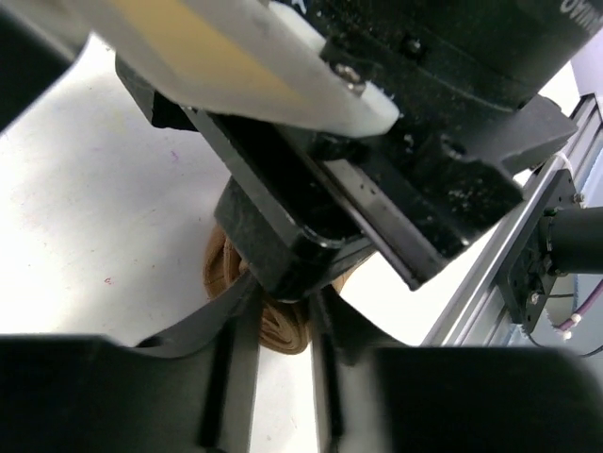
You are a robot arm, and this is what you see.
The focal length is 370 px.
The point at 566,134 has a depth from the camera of eight centimetres.
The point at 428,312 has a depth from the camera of twenty-six centimetres.
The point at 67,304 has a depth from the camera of thirteen centimetres.
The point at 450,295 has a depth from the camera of twenty-eight centimetres.
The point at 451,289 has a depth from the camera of twenty-eight centimetres.
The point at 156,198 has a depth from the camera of fifteen centimetres.
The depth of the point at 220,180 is seventeen centimetres.
